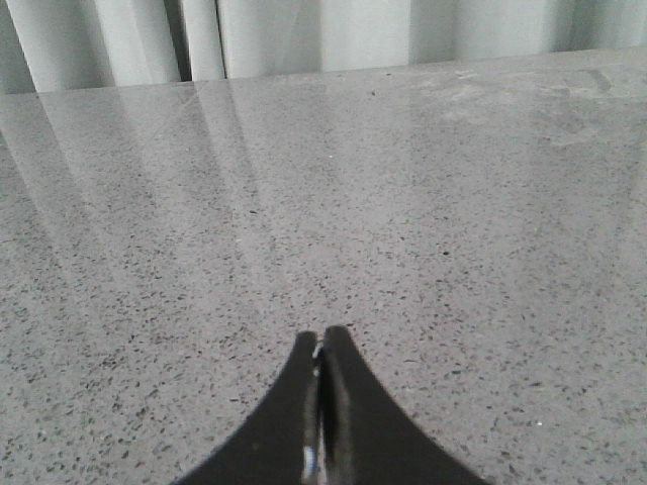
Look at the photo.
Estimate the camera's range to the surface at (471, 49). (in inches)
24.3 in
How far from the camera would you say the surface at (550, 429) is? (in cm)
16.8 cm
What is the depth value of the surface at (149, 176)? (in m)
0.386 m
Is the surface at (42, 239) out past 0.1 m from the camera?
yes
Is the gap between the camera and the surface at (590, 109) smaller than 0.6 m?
yes
